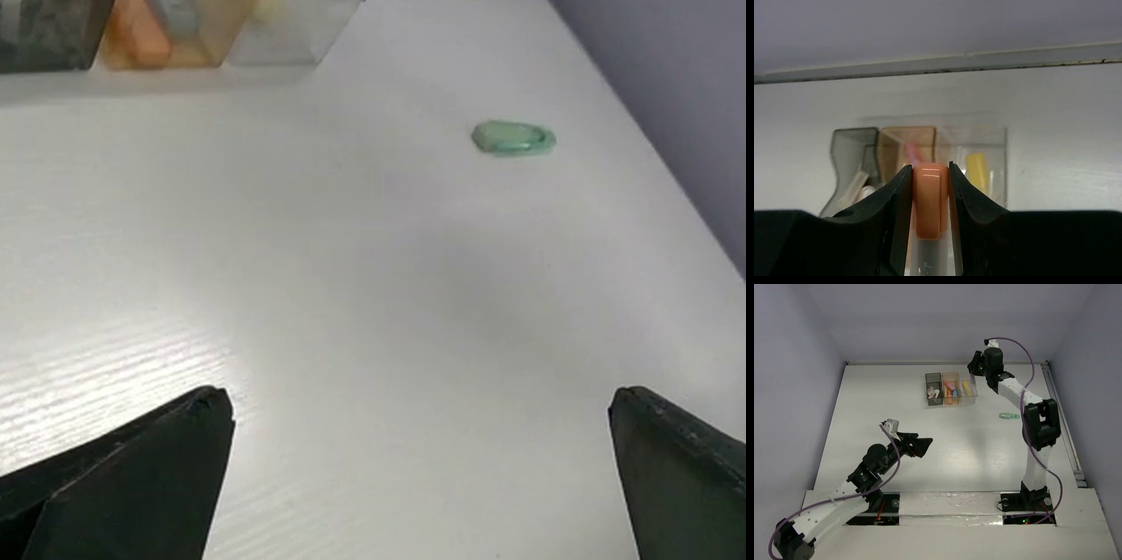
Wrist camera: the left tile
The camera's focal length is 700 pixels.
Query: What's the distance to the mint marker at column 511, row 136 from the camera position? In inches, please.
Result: 22
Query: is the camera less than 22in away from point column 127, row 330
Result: Yes
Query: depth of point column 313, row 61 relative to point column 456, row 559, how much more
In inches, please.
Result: 6
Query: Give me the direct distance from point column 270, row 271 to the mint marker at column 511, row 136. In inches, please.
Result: 11
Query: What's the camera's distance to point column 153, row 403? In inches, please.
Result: 12
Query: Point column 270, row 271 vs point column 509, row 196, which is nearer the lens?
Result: point column 270, row 271
